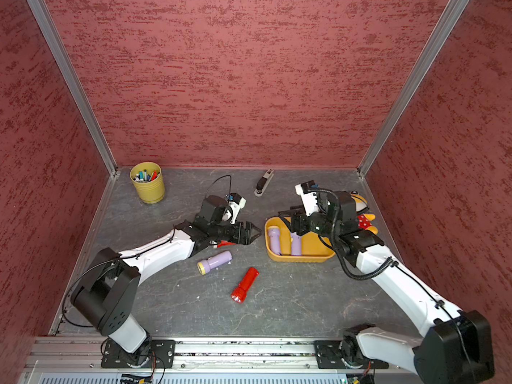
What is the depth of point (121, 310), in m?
0.459
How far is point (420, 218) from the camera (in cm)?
91.2
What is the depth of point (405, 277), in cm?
49.6
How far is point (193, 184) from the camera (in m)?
1.172
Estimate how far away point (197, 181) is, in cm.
119.0
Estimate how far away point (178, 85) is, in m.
0.944
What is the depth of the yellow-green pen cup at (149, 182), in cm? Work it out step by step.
Edges: (136, 189), (162, 176)
Physical size ≈ 11.1 cm
Size in the image = √((162 − 136)² + (189 − 176)²) = 29 px
Focal length ≈ 260 px
Distance = focal length × physical size / size in the image = 260 × 11.1 / 29 = 99.5 cm
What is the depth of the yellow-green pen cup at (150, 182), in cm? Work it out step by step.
Edges: (140, 162), (160, 202)
Physical size ≈ 17.8 cm
Size in the image = √((160 − 140)² + (202 − 162)²) = 45 px
Distance = focal length × physical size / size in the image = 260 × 17.8 / 45 = 102.8 cm
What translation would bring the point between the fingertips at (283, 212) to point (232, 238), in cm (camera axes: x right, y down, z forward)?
-16.1, 7.3, -4.8
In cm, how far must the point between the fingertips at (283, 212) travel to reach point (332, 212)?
21.1
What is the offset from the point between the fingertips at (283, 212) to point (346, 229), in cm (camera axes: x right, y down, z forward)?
10.9, 2.7, -19.1
